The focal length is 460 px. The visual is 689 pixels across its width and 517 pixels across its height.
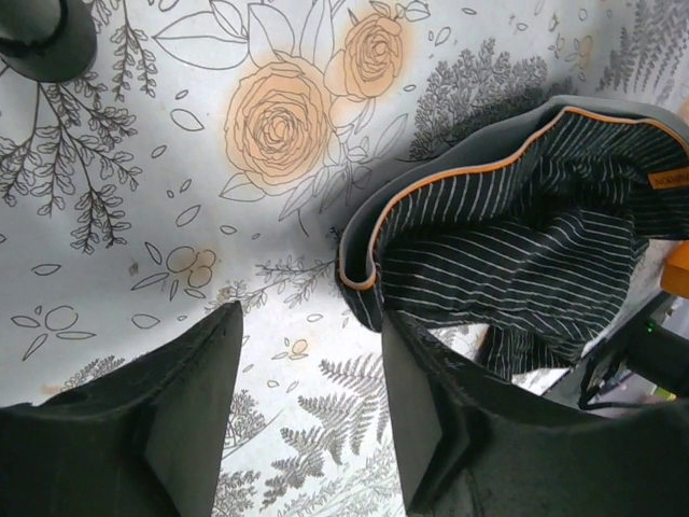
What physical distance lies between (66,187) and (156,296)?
4.3 cm

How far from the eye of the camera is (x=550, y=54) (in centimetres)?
22.0

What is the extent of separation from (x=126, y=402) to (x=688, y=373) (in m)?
0.604

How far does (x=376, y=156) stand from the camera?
176mm

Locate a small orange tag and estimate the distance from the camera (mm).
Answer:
(674, 179), 263 mm

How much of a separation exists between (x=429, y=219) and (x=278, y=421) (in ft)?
0.367

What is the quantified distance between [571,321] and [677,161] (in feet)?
0.333

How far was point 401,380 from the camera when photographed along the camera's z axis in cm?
11.3

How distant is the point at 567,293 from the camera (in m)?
0.249

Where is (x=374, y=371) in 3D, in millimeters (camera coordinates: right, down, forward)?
(15, 58, 241)

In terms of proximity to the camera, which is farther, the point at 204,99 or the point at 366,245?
the point at 366,245

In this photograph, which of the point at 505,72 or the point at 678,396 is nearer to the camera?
the point at 505,72

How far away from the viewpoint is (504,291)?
8.54 inches

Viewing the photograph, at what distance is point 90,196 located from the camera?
0.116 m

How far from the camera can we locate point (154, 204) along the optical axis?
12.8 cm

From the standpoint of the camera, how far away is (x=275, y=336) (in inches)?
7.18

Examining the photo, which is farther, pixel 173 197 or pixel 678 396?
pixel 678 396

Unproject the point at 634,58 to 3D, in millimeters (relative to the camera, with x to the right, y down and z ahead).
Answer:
(168, -116, 276)
